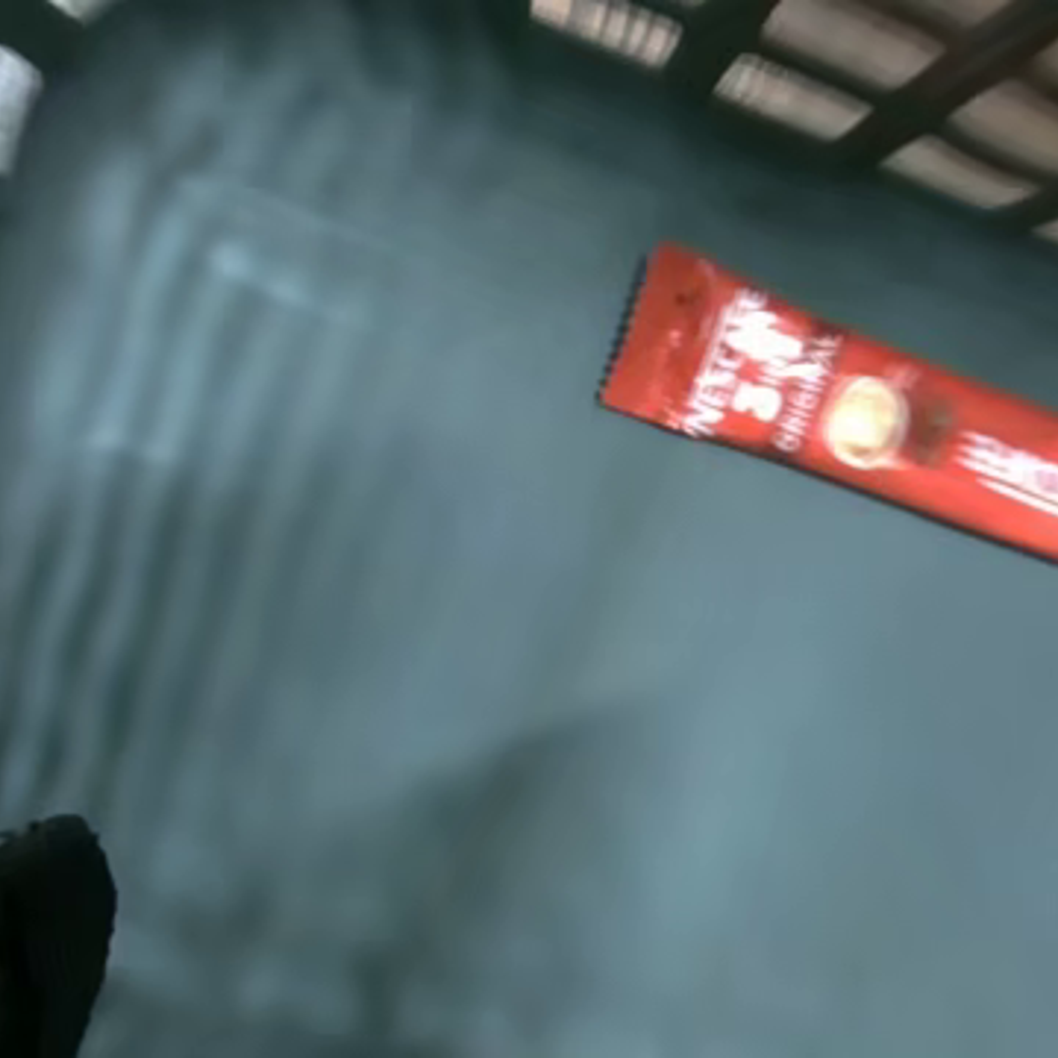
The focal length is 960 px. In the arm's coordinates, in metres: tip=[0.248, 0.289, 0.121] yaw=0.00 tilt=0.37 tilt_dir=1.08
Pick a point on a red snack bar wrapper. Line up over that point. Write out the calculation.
Red snack bar wrapper: pixel (739, 371)
Where the gripper would land: (503, 624)
Gap right in the picture ≈ 0.048 m
Gap up in the picture ≈ 0.053 m
Picture right, in the arm's axes = (cos(yaw), sin(yaw)) = (cos(0.00), sin(0.00)) = (1.000, 0.000)
Picture up, in the arm's axes = (-sin(yaw), cos(yaw)) = (0.000, 1.000)
Move = gap right × picture right + gap up × picture up = 0.048 × (1.000, 0.000) + 0.053 × (0.000, 1.000) = (0.048, 0.053) m
New position = tip + move = (0.248, 0.289) + (0.048, 0.053) = (0.296, 0.342) m
Length of the move = √(0.048² + 0.053²) = 0.072 m
Lined up already (within 0.02 m)? 0.072 ≥ 0.02, so no
